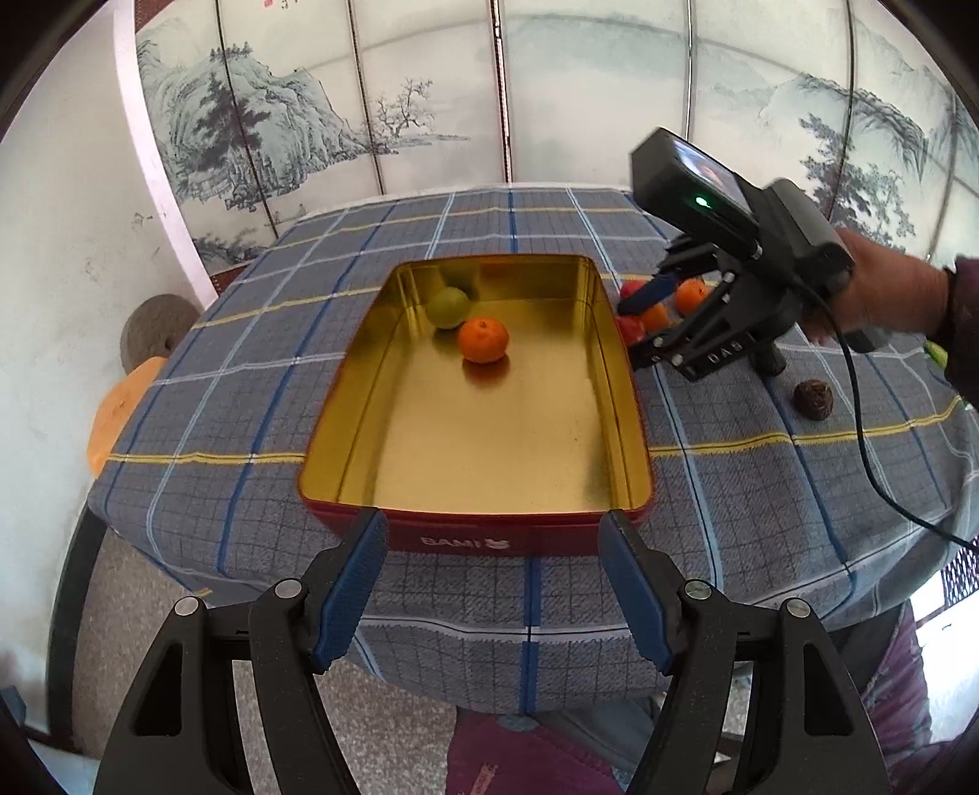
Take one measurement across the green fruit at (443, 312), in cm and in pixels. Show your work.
True span ≈ 3.9 cm
Endpoints: (430, 322), (467, 295)
Apparent span = √((467 - 430)² + (322 - 295)²) = 46 px
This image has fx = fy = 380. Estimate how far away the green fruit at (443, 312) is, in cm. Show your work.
Depth = focal length × true span / apparent span = 380 × 3.9 / 46 = 32.2 cm
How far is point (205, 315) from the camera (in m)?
0.416
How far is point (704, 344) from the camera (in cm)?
18.3
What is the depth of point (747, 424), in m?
0.231
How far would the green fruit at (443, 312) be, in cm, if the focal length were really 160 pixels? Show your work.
Depth = focal length × true span / apparent span = 160 × 3.9 / 46 = 13.6 cm
